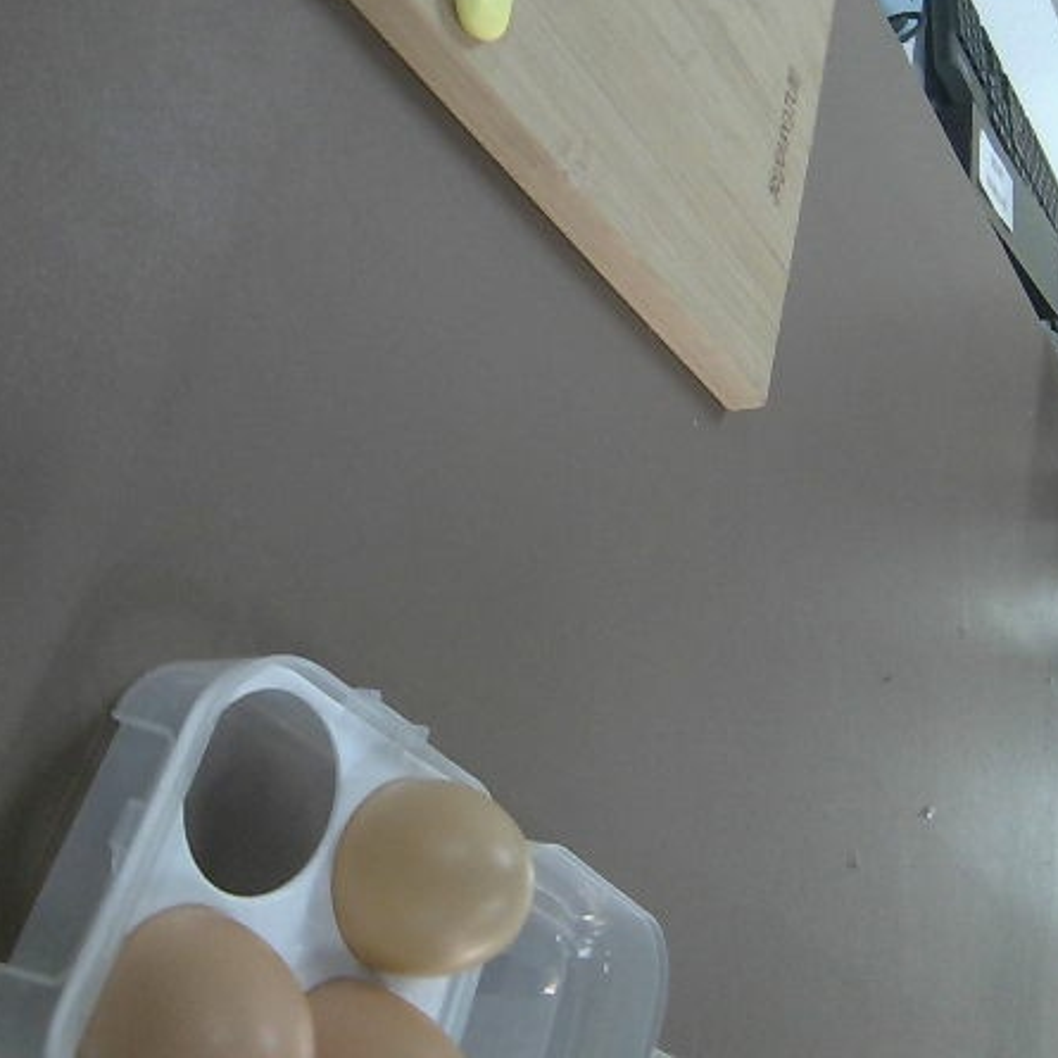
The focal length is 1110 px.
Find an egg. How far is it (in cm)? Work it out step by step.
Position in the image: (200, 987)
Endpoints: (105, 981), (296, 981)
Span in pixels = 296 − 105 = 191 px
Actual span ≈ 3.4 cm
Distance from the camera = focal length × actual span ÷ span in pixels = 1110 × 3.4 ÷ 191 = 19.8 cm
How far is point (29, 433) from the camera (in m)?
0.23
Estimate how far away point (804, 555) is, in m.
0.50
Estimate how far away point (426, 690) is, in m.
0.32
